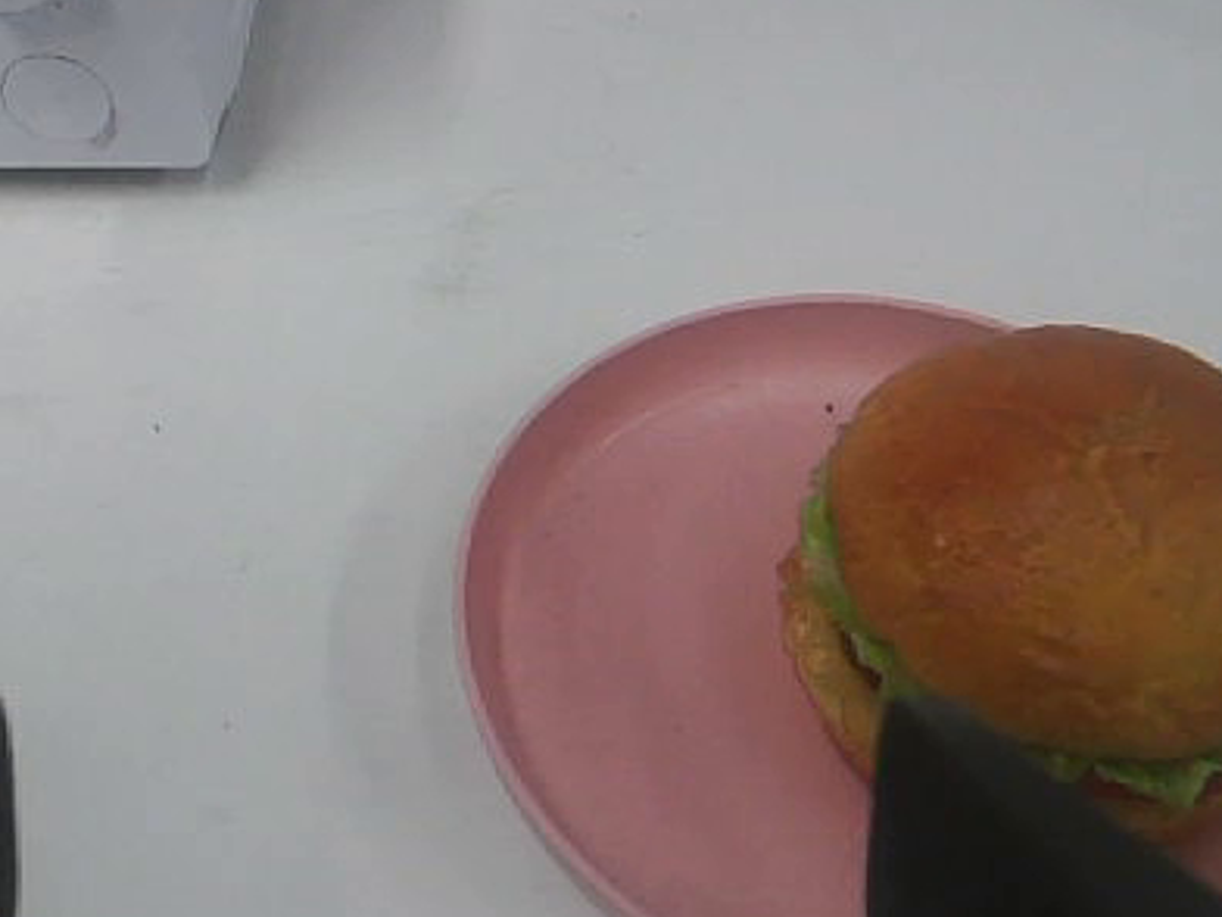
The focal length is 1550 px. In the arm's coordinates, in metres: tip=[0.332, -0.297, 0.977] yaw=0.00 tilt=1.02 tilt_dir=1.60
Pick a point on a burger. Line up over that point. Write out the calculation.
Burger: at (1089, 553)
Where the gripper would land: below the picture
Offset right in the picture ~ 0.122 m
Offset up in the picture ~ 0.113 m
Picture right, in the arm's axes = (cos(yaw), sin(yaw)) = (cos(0.00), sin(0.00)) = (1.000, 0.000)
Picture up, in the arm's axes = (-sin(yaw), cos(yaw)) = (0.000, 1.000)
Move = offset right * picture right + offset up * picture up = 0.122 * (1.000, 0.000) + 0.113 * (0.000, 1.000) = (0.122, 0.113) m
Goal = tip + move = (0.332, -0.297) + (0.122, 0.113) = (0.454, -0.184) m
Distance to move = sqrt(0.122**2 + 0.113**2) = 0.166 m
Lined up already (within 0.02 m)? 0.166 >= 0.02, so no
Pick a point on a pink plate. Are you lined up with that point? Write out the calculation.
Pink plate: at (649, 647)
Where the gripper would land: below the picture
Offset right in the picture ~ 0.046 m
Offset up in the picture ~ 0.146 m
Picture right, in the arm's axes = (cos(yaw), sin(yaw)) = (cos(0.00), sin(0.00)) = (1.000, 0.000)
Picture up, in the arm's axes = (-sin(yaw), cos(yaw)) = (0.000, 1.000)
Move = offset right * picture right + offset up * picture up = 0.046 * (1.000, 0.000) + 0.146 * (0.000, 1.000) = (0.046, 0.146) m
Goal = tip + move = (0.332, -0.297) + (0.046, 0.146) = (0.378, -0.151) m
Distance to move = sqrt(0.046**2 + 0.146**2) = 0.153 m
Lined up (within 0.02 m)? 0.153 >= 0.02, so no
